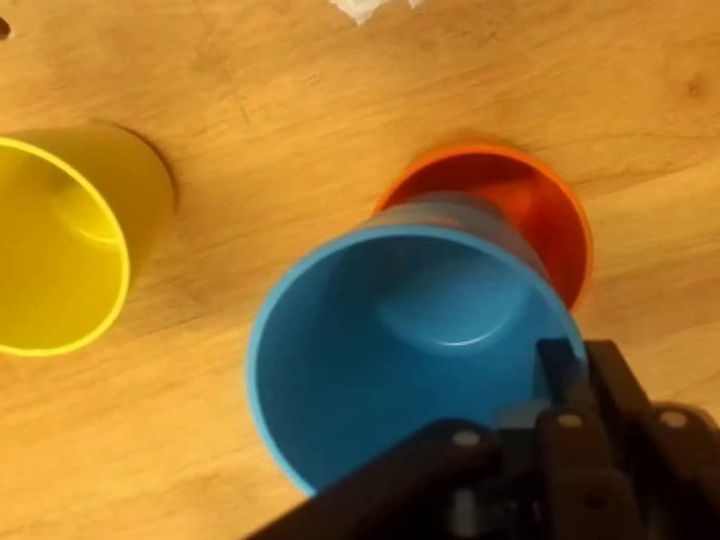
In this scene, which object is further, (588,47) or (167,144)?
(167,144)

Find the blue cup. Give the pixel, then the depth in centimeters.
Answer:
(397, 371), 23.5 centimeters

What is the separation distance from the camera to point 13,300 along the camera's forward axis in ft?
0.96

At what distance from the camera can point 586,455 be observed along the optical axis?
0.360ft

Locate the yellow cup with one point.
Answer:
(10, 249)

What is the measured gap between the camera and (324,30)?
0.30m

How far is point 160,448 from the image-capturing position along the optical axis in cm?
38.6

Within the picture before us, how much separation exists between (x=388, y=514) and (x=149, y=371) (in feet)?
0.95

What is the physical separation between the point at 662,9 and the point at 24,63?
258mm

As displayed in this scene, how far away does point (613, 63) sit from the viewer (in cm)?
29.6

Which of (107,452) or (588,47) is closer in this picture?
(588,47)

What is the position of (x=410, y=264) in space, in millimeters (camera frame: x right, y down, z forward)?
(17, -2, 244)

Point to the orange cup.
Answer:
(551,209)

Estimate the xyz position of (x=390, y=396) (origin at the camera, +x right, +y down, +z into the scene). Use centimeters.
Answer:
(0.9, 3.9, 22.3)

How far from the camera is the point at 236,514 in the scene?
398 mm

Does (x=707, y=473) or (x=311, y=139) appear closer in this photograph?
(x=707, y=473)

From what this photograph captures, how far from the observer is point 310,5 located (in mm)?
302

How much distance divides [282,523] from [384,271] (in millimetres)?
149

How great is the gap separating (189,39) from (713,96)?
215 mm

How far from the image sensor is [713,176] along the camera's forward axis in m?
0.31
